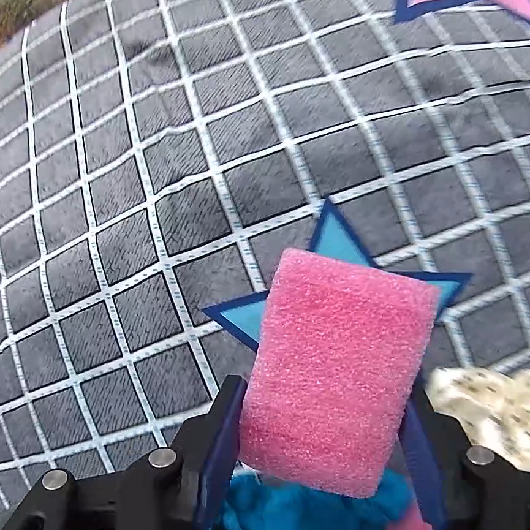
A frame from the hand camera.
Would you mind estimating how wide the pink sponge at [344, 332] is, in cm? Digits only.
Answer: 4.3
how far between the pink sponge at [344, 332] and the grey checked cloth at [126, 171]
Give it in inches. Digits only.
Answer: 6.5
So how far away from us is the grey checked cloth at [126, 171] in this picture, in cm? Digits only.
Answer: 18.8
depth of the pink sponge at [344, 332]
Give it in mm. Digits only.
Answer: 100
